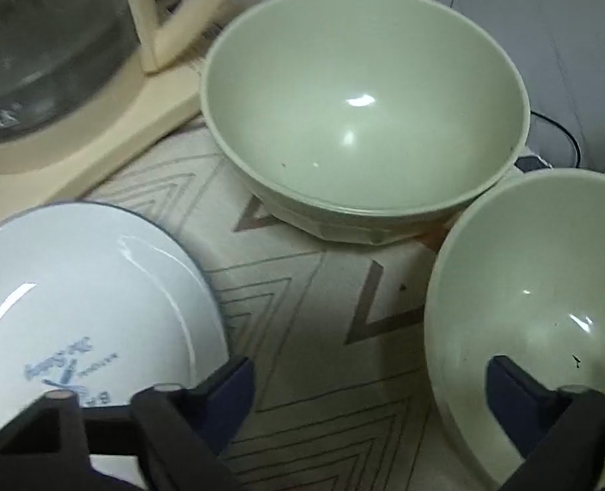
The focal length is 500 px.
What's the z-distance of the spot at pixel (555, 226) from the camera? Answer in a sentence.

The depth at the spot at pixel (555, 226) is 199 mm.

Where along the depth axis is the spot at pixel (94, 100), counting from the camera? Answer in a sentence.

Relative to the camera, the spot at pixel (94, 100) sits at a depth of 238 mm.

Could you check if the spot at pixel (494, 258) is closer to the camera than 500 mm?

yep

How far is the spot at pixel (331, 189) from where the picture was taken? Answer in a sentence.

The spot at pixel (331, 189) has a depth from the camera of 268 mm.

